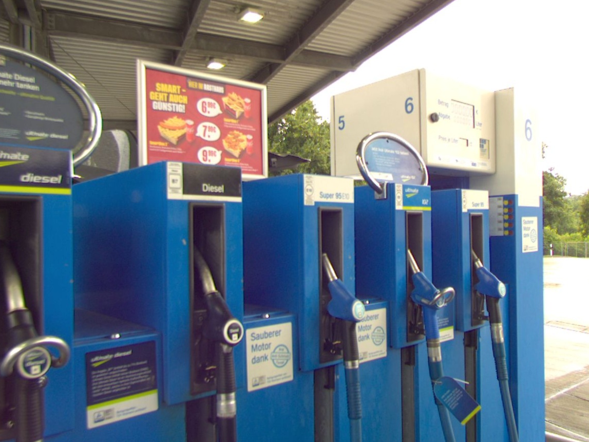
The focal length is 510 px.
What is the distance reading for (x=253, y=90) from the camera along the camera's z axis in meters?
1.71

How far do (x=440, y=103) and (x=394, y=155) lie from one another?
34 cm

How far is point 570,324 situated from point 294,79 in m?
8.66

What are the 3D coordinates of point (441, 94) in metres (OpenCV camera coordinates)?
(0.59, -0.48, 2.03)

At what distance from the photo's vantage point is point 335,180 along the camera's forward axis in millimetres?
1522

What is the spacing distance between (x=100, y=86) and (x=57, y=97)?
96 millimetres

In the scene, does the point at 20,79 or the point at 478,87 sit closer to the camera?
the point at 20,79

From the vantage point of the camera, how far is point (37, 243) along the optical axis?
4.72 feet

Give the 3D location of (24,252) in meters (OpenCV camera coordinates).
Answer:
(-0.74, 0.08, 1.41)

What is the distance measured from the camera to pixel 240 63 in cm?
139

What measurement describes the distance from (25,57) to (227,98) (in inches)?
21.0

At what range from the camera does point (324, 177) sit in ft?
5.28

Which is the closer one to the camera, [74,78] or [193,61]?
[74,78]

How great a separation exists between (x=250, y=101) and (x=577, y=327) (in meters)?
8.65

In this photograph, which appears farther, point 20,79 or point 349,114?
point 349,114

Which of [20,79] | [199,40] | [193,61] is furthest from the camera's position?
[199,40]

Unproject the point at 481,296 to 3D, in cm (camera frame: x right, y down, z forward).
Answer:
(455, 175, 1223)

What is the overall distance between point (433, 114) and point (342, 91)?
0.54m

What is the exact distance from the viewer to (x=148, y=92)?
146cm

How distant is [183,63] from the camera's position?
4.91 feet

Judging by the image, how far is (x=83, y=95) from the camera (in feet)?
3.68

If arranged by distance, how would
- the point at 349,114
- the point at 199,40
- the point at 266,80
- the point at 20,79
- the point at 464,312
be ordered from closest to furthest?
1. the point at 20,79
2. the point at 199,40
3. the point at 266,80
4. the point at 349,114
5. the point at 464,312

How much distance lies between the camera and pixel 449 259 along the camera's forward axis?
101ft
